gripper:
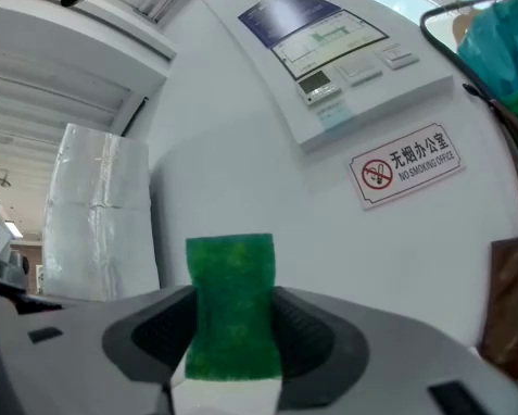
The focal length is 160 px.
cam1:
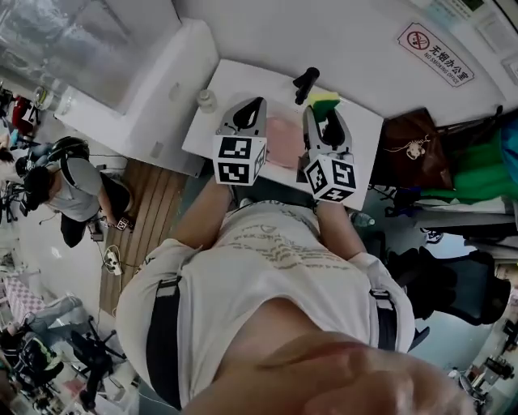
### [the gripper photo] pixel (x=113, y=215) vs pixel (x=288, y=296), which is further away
pixel (x=113, y=215)

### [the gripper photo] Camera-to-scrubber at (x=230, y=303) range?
3.9 inches

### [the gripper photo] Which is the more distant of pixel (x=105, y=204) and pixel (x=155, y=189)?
pixel (x=155, y=189)

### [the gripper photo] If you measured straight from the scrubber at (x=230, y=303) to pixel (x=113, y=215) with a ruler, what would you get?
21.9 inches

